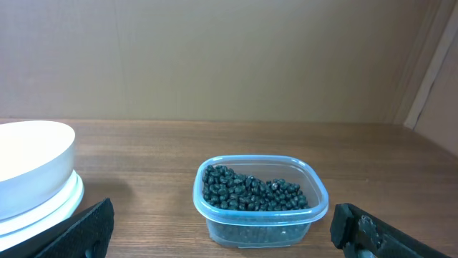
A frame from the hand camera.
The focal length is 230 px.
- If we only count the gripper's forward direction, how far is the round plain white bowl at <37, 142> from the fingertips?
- Approx. 24.1 cm.
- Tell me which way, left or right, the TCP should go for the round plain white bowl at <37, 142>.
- I'm going with left.
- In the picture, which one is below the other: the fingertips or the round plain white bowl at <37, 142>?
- The fingertips appear below the round plain white bowl at <37, 142> in the picture.
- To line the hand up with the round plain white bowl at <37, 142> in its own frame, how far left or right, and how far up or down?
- Move 29.5 cm left and 9.6 cm down.
